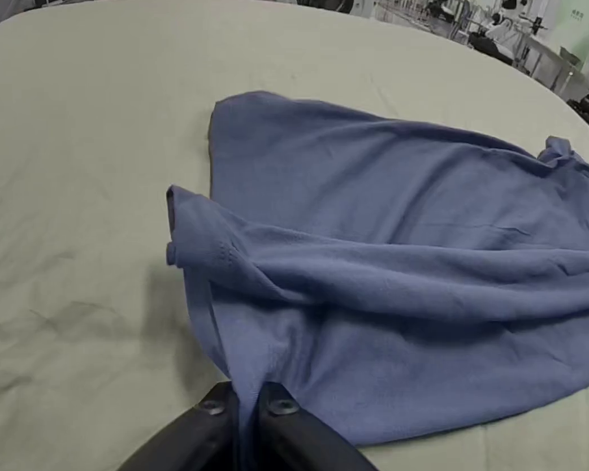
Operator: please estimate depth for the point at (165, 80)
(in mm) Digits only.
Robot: 309
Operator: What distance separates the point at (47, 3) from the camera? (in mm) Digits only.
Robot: 3145
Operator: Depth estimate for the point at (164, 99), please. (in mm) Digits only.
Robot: 280
